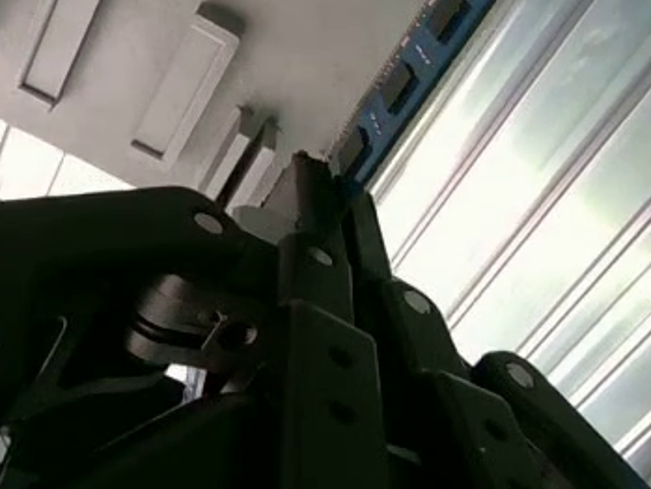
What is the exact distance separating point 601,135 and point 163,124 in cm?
16.6

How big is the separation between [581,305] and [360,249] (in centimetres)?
21.4

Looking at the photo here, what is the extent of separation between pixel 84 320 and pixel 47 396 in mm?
12

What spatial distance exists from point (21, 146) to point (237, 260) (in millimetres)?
201

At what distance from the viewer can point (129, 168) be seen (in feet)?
0.929

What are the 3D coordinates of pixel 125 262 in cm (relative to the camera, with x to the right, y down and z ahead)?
(-2.7, 0.2, 10.0)

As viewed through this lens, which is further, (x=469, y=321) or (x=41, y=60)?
(x=469, y=321)

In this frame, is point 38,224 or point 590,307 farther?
point 590,307

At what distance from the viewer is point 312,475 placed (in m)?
0.075

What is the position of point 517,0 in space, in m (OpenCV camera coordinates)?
(0.067, -0.085, 0.266)

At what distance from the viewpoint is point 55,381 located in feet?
0.323

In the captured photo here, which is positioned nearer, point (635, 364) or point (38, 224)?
point (38, 224)

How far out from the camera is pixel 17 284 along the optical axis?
0.084 meters

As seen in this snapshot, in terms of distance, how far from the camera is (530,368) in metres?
0.133

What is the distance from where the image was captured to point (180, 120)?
265 millimetres

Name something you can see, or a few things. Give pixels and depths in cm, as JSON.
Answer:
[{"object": "ram", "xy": [450, 6], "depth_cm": 16.1}]

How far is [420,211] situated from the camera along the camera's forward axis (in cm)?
30.4

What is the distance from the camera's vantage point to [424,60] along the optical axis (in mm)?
160
